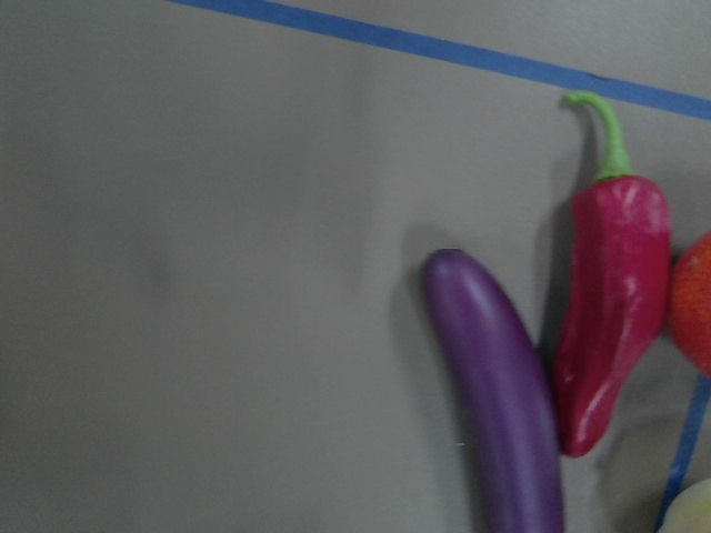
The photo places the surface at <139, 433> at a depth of 28.1 centimeters.
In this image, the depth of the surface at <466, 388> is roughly 26.4 centimeters.
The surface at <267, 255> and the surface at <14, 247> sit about 13.1 centimeters from each other.
